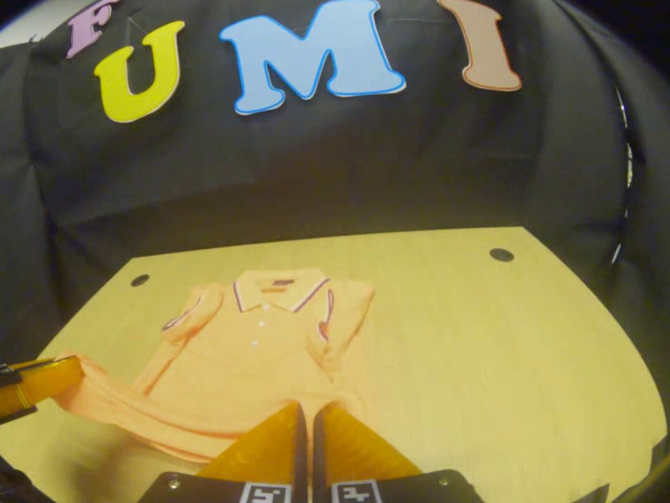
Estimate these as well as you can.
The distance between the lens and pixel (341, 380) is 31.2 centimeters.
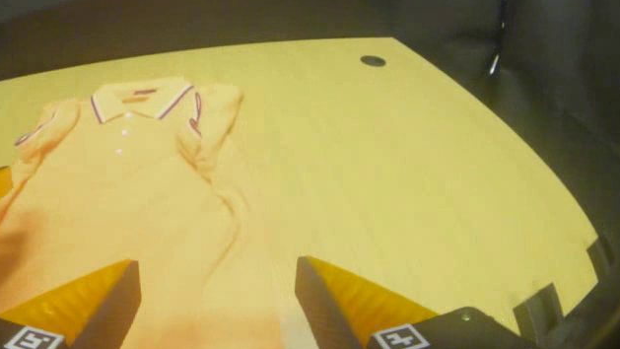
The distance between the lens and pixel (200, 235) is 27.6 centimeters.
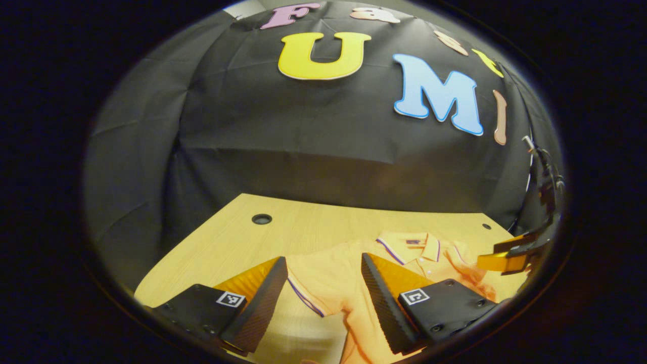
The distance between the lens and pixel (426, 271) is 24.3 centimeters.
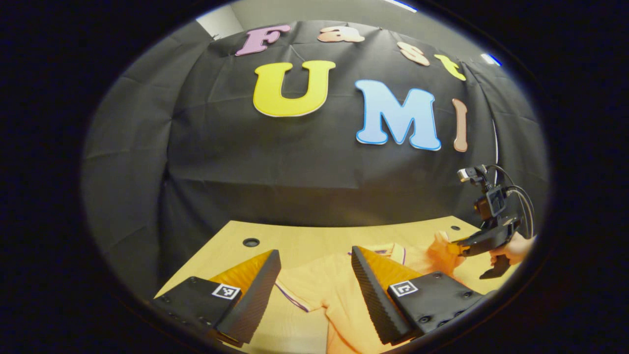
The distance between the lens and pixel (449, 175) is 56.4 centimeters.
